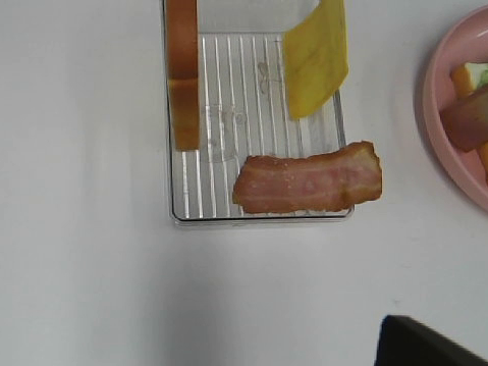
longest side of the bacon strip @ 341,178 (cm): 11.3
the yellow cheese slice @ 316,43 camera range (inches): 15.9
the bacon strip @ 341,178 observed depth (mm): 368
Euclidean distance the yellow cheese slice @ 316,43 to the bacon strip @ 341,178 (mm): 117
